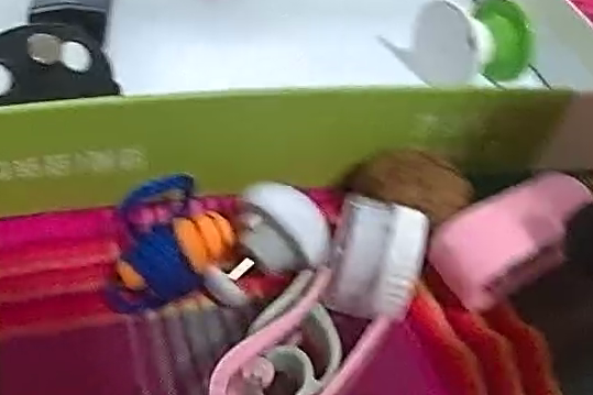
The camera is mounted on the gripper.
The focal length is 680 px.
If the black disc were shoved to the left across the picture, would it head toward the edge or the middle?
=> the edge
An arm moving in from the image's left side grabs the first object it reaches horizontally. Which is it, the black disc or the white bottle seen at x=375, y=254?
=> the black disc
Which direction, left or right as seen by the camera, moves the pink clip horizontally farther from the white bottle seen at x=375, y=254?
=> right
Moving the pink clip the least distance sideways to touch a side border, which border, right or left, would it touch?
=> right
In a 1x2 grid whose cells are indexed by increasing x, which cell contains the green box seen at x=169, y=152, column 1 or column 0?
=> column 0
